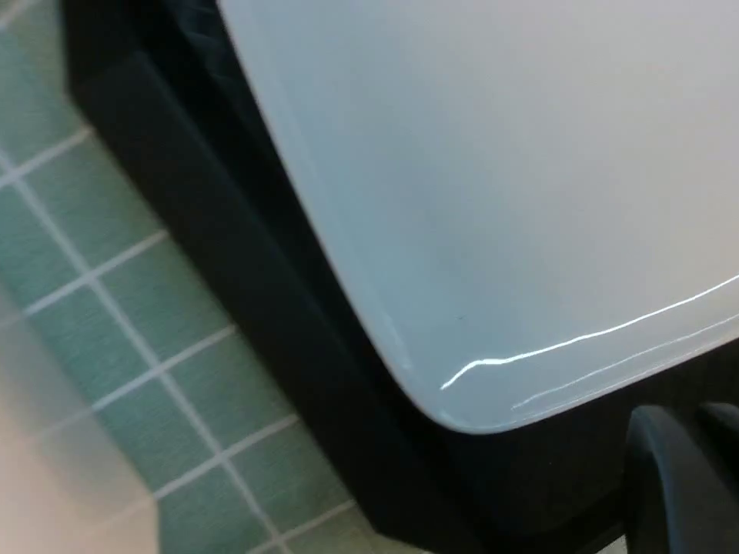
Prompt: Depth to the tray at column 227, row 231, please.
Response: Depth: 22.8 centimetres.

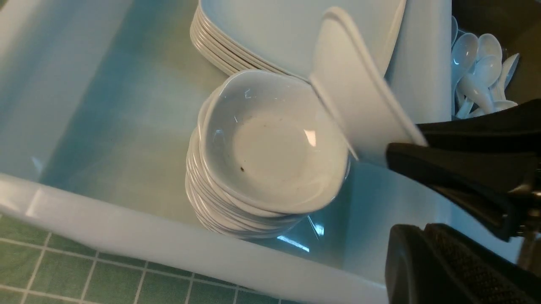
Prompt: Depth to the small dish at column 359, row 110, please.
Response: Depth: 21.9 centimetres.

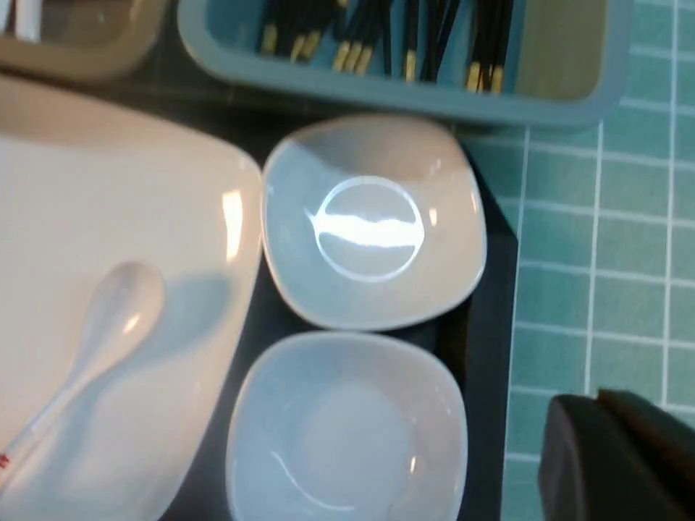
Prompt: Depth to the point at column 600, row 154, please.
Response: Depth: 42.7 centimetres.

